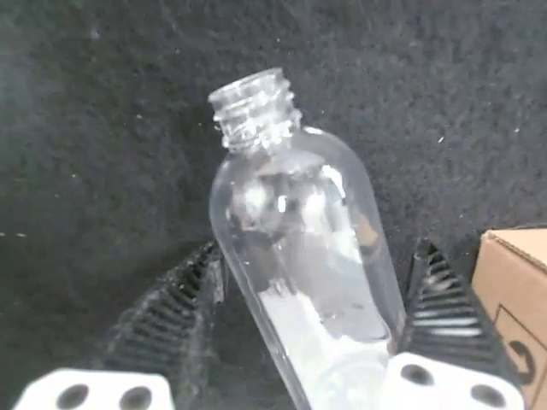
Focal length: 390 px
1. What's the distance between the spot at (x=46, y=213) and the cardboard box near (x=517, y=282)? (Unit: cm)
Around 14.4 cm.
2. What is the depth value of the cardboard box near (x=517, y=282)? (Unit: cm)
I'd estimate 11.6 cm.
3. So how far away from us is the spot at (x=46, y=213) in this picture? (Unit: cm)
About 12.0 cm from the camera.
